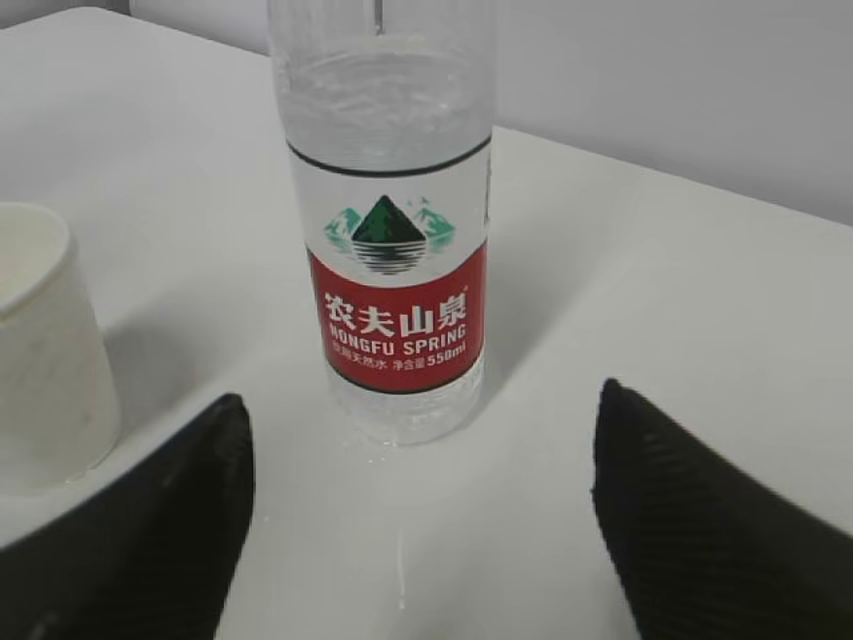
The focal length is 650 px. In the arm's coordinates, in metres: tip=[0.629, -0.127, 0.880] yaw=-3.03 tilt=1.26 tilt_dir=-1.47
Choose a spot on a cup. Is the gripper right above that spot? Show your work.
Cup: at (57, 390)
Where the gripper would land: below the picture
Gap right in the picture: about -0.121 m
Gap up in the picture: about 0.078 m
Picture right, in the arm's axes = (cos(yaw), sin(yaw)) = (cos(-3.03), sin(-3.03)) = (-0.994, -0.111)
Picture up, in the arm's axes = (-sin(yaw), cos(yaw)) = (0.111, -0.994)
Move = gap right * picture right + gap up * picture up = -0.121 * (-0.994, -0.111) + 0.078 * (0.111, -0.994) = (0.129, -0.064) m
New position = tip + move = (0.629, -0.127) + (0.129, -0.064) = (0.758, -0.191) m
Length of the move = sqrt(0.129^2 + (-0.064)^2) = 0.144 m
Lined up (within 0.02 m)? 0.144 >= 0.02, so no
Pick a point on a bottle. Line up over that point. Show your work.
Bottle: at (387, 80)
Where the gripper would land: below the picture
Gap right in the picture: about -0.008 m
Gap up in the picture: about 0.091 m
Picture right, in the arm's axes = (cos(yaw), sin(yaw)) = (cos(-3.03), sin(-3.03)) = (-0.994, -0.111)
Picture up, in the arm's axes = (-sin(yaw), cos(yaw)) = (0.111, -0.994)
Move = gap right * picture right + gap up * picture up = -0.008 * (-0.994, -0.111) + 0.091 * (0.111, -0.994) = (0.018, -0.090) m
New position = tip + move = (0.629, -0.127) + (0.018, -0.090) = (0.647, -0.217) m
Length of the move = sqrt(0.018^2 + (-0.090)^2) = 0.092 m
Lined up before the move (within 0.02 m)? 0.092 >= 0.02, so no
